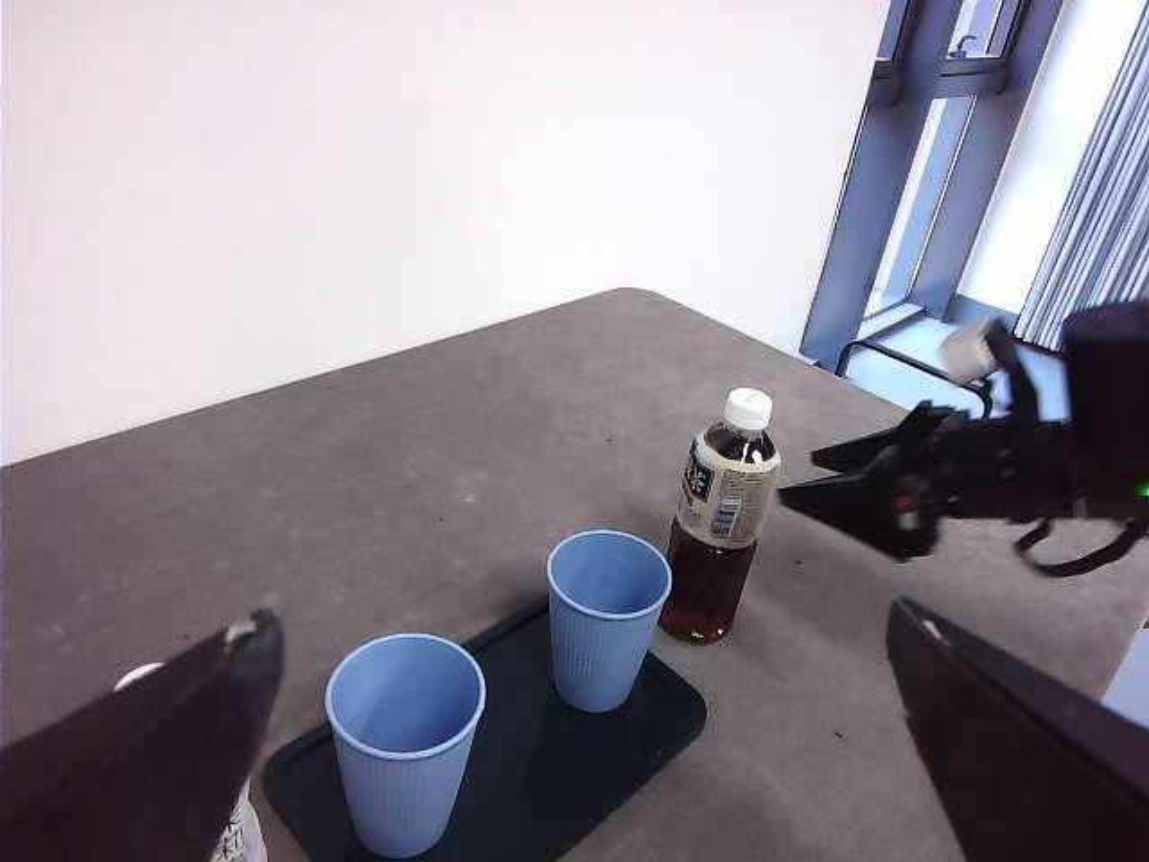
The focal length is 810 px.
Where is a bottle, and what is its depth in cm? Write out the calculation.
Location: (731, 466)
Edges: (679, 504), (761, 525)
Size in pixels = sqrt((761 - 679)^2 + (525 - 504)^2) = 85 px
Real size ≈ 6.1 cm
Depth = focal length * real size / size in pixels = 810 * 6.1 / 85 = 58.1 cm
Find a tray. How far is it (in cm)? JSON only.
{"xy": [552, 767], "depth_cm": 53.6}
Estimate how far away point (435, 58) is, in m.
0.846
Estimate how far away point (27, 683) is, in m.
0.543
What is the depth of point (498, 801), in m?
0.511
